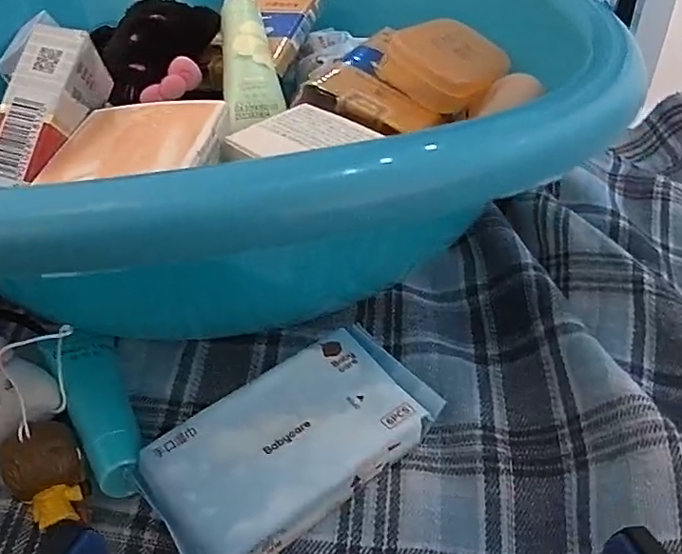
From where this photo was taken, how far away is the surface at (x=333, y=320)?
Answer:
21.0 centimetres.
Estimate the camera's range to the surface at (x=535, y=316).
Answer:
18.8 centimetres.
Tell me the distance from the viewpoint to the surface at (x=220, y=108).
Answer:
20.5 centimetres.
